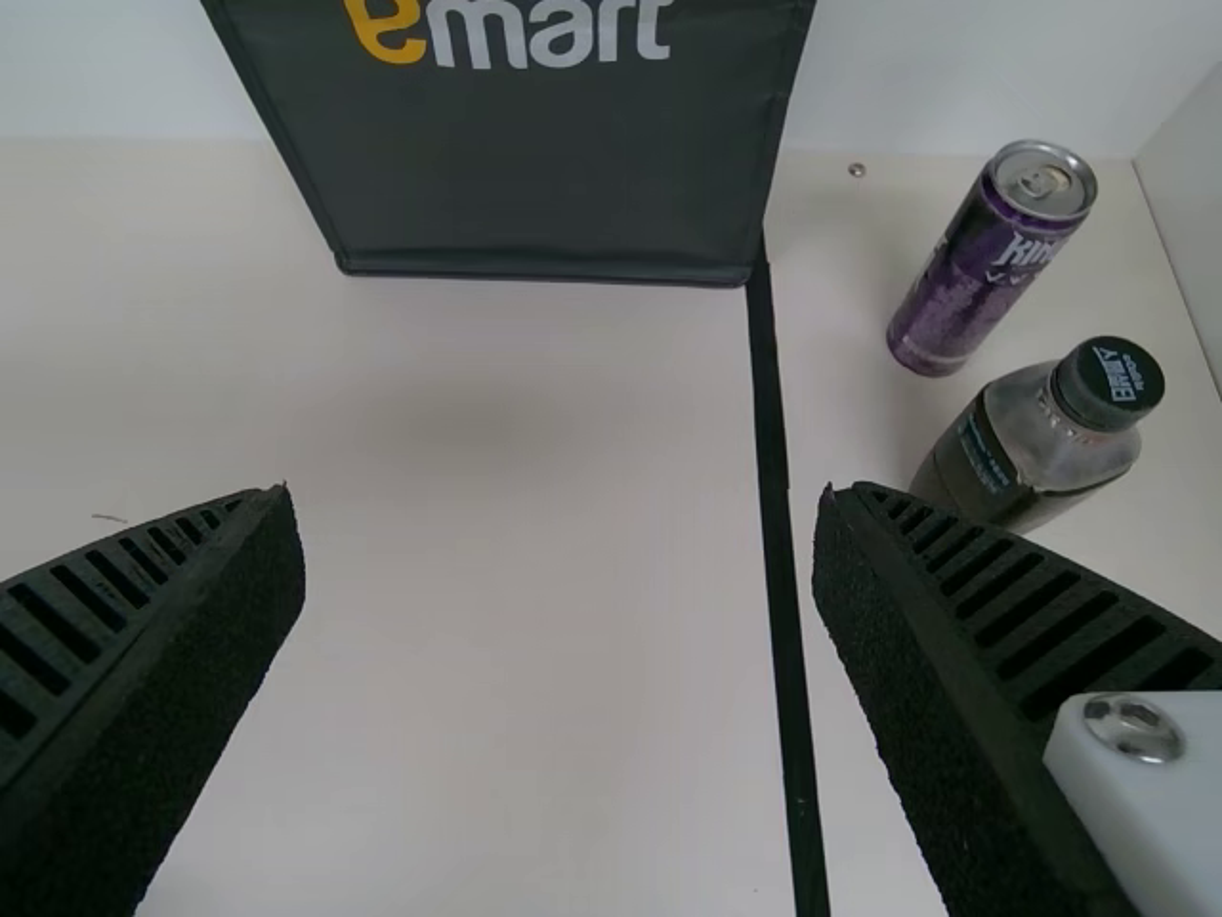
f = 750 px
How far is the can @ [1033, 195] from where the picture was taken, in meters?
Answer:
0.378
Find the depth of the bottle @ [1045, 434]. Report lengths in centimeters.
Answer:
33.8
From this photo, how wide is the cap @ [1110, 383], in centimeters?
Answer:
4.3
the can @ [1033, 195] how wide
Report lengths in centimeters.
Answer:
5.3
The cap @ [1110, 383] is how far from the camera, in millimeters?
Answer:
315
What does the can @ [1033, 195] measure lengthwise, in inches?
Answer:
6.2
